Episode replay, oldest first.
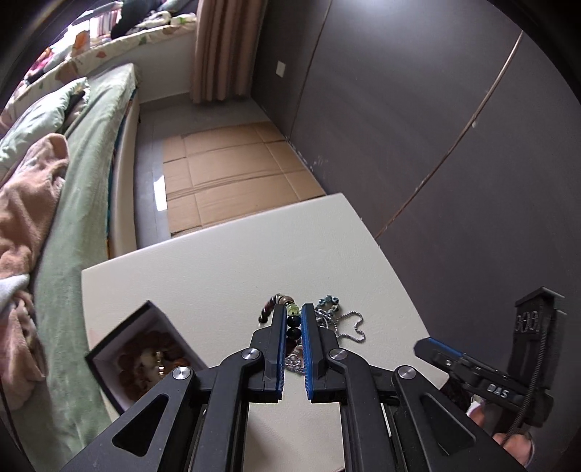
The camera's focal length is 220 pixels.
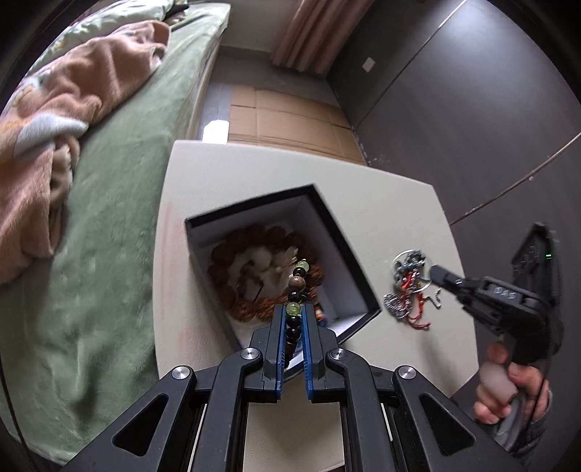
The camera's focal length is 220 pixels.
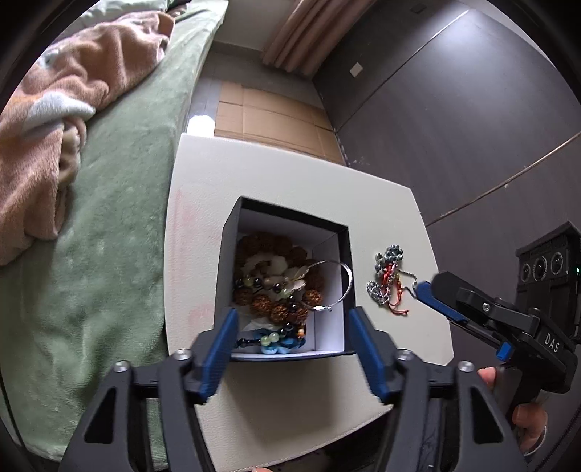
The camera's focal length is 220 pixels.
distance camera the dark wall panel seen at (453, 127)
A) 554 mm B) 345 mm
A
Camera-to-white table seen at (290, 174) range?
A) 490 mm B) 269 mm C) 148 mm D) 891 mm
B
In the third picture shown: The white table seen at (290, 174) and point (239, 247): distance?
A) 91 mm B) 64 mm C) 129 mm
C
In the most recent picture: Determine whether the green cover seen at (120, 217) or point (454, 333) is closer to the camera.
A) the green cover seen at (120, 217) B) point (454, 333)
A
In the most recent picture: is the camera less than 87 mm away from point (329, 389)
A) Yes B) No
B
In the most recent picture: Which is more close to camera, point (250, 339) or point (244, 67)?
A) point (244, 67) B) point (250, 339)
B
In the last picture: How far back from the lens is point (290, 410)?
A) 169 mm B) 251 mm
A
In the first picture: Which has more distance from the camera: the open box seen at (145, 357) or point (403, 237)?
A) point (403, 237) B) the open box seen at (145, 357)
A
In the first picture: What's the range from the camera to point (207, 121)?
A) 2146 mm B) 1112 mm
B
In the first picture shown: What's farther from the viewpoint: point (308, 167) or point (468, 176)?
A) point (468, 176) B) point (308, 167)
B
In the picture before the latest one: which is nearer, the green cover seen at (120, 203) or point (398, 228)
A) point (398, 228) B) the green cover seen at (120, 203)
B
